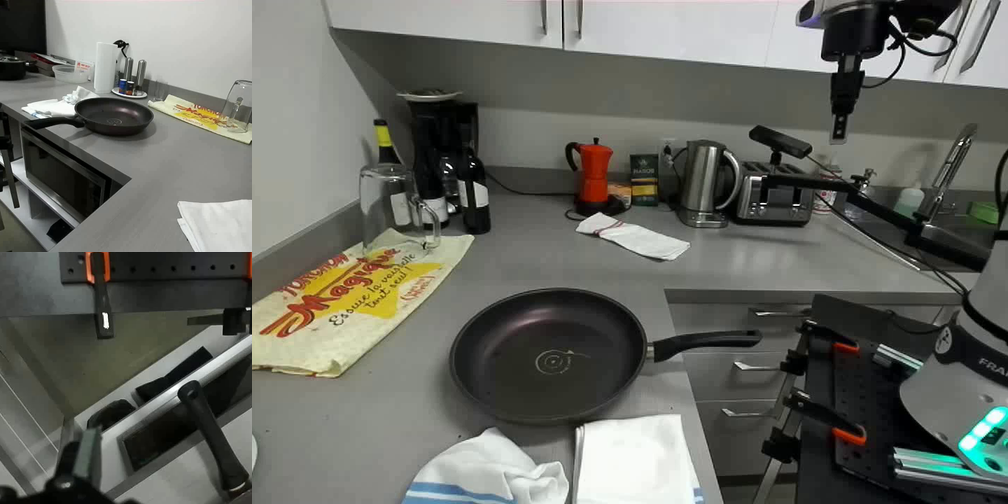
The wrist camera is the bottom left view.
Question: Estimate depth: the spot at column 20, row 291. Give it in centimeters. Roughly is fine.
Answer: Roughly 51cm

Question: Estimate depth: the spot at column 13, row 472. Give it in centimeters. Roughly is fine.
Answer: Roughly 59cm

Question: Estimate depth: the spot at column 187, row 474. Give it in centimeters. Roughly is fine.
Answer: Roughly 59cm

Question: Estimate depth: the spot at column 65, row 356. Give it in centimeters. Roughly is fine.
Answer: Roughly 139cm

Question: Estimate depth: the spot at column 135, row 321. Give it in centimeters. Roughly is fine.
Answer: Roughly 139cm

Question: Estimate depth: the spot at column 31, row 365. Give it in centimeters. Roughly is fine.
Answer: Roughly 133cm

